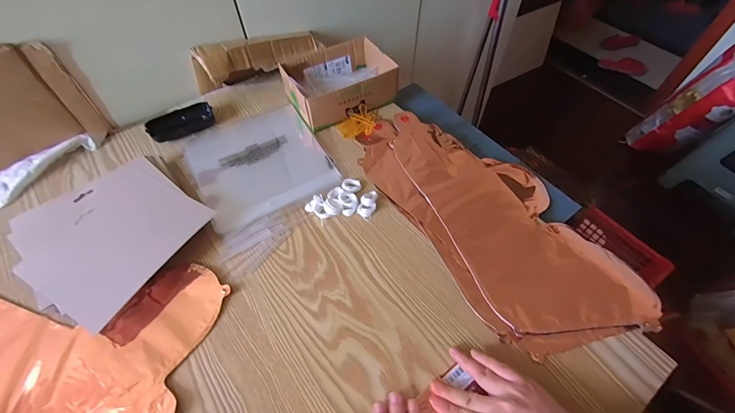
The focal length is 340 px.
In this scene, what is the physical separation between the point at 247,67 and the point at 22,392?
22.32 inches

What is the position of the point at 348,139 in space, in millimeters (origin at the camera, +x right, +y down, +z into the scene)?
(-33, -116, 589)

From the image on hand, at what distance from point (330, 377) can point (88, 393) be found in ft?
0.867

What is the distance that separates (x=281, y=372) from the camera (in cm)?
38.7

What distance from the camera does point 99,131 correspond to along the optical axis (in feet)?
1.988

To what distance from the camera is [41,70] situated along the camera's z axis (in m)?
0.510

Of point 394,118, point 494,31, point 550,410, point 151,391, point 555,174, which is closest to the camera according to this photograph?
point 550,410

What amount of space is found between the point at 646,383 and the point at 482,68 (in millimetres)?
994

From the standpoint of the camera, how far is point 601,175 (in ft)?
5.888

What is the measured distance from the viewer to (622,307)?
427 mm

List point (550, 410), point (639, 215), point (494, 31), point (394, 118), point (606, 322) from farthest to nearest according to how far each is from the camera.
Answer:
point (639, 215), point (494, 31), point (394, 118), point (606, 322), point (550, 410)

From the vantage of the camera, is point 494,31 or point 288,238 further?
point 494,31

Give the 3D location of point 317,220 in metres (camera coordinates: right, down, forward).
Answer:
(-0.073, 0.021, 0.501)

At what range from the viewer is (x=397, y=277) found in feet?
1.481

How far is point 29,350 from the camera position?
401 millimetres

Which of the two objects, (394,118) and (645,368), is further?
(394,118)

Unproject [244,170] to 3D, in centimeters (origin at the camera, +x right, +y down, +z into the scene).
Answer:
(-20.1, -5.8, 55.2)

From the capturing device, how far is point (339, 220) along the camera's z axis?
503 mm

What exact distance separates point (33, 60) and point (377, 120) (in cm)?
52.6

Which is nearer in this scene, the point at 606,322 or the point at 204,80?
the point at 606,322

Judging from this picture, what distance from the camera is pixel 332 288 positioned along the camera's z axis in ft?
1.451

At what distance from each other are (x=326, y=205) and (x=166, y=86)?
448mm

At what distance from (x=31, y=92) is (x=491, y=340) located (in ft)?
2.460
